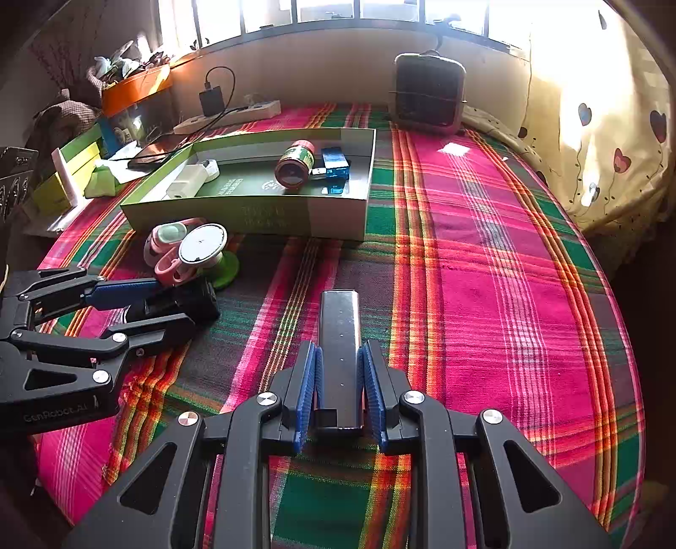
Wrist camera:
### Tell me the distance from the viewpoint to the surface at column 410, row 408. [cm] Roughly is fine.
7

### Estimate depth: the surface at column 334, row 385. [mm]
108

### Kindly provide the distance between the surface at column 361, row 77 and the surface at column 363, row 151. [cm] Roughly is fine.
36

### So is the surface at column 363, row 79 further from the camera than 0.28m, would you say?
Yes.

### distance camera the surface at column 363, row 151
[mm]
265

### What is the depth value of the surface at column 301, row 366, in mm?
97

